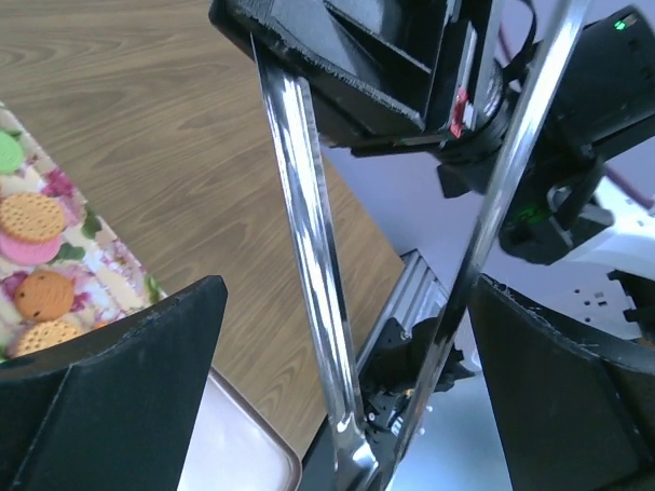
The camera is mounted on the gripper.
Query: Sharing only one half of the picture, left or right, which half would mostly leave out the floral tray near (113, 286)?
Result: right
Query: Turning the photo 90 degrees so its left edge becomes the bottom, would the pink cookie near (25, 254) be below or above the gripper?
Result: below
